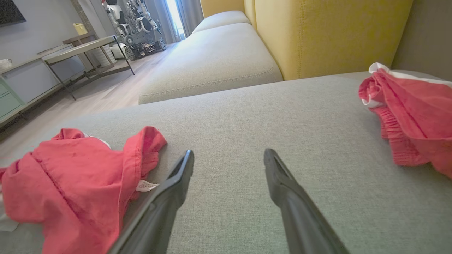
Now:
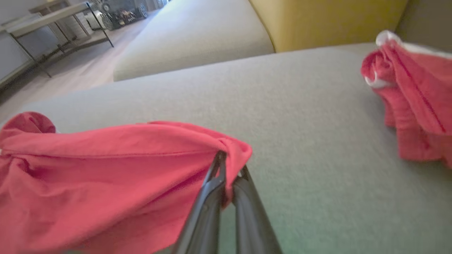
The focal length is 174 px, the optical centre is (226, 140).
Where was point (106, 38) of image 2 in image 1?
[128, 67]
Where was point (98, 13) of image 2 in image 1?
[122, 45]
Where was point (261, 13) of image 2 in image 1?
[270, 47]
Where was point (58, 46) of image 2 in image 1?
[84, 72]
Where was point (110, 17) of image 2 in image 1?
[132, 48]
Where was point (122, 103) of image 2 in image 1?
[152, 120]
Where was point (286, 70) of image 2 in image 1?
[294, 94]
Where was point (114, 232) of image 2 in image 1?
hidden
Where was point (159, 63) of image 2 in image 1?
[181, 88]
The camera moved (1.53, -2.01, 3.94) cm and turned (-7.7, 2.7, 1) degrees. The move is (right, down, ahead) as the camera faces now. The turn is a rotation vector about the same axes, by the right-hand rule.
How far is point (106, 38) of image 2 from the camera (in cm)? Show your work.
Same point in image 1: (128, 67)
Lens distortion: small
Corrected for the turn = (128, 67) rotated by (7.7, -2.7, -1) degrees = (108, 37)
Parallax in x = 108 - 106 = 2 px, too small to triangulate
Depth ≈ 191.9 cm
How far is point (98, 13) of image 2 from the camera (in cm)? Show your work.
Same point in image 1: (122, 45)
Lens distortion: too large to triangulate
Depth ≈ 259.6 cm
